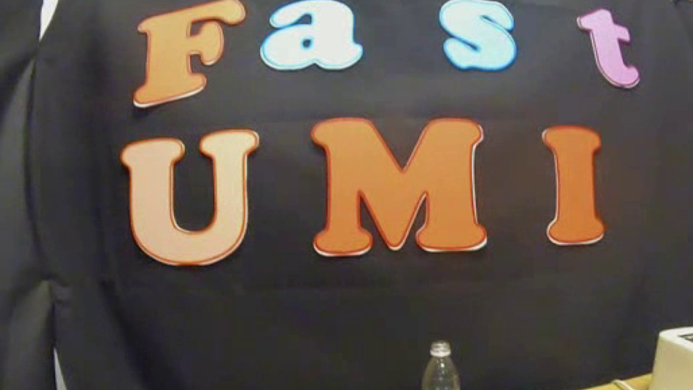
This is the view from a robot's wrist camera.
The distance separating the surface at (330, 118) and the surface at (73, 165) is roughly 0.60 m.
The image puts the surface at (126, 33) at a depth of 0.86 m.
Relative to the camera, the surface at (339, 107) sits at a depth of 0.91 m.
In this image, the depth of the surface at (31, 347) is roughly 0.67 m.
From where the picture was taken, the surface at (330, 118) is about 0.91 m away.
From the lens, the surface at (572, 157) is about 0.83 m away.
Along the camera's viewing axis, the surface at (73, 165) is 0.84 m out.
